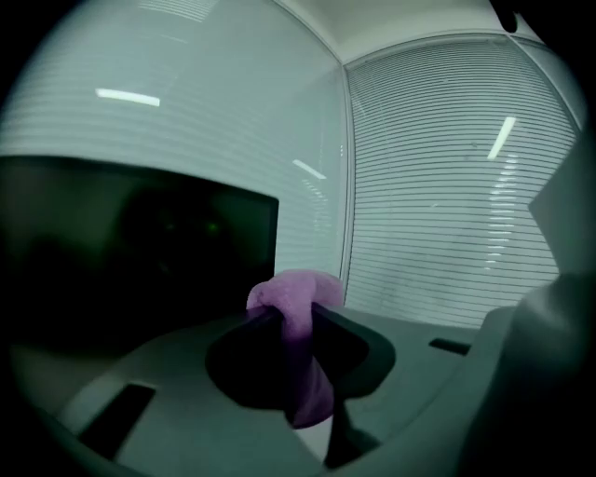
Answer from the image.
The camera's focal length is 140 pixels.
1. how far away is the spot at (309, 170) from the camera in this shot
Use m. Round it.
The depth is 0.41 m.
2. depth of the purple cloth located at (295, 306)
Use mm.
84 mm.
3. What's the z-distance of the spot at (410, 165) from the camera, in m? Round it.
0.43 m, roughly.
